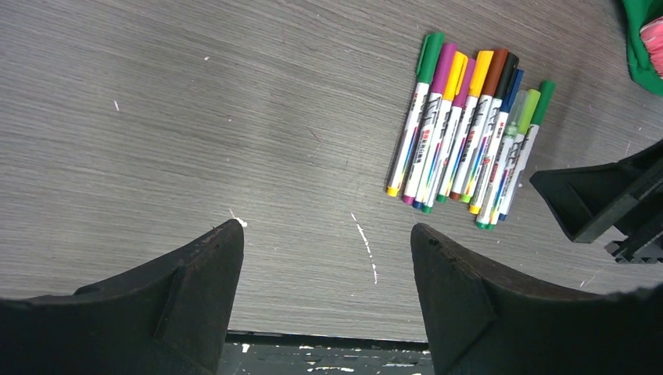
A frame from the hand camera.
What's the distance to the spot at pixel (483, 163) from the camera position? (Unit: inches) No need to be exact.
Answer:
~13 inches
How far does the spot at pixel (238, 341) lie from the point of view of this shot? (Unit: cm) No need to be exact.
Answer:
~30 centimeters
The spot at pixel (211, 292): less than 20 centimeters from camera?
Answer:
yes
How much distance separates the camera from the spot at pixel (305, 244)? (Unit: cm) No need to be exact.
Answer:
~30 centimeters
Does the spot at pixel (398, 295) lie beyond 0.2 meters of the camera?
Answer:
yes
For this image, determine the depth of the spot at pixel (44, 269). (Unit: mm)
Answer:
~243 millimeters
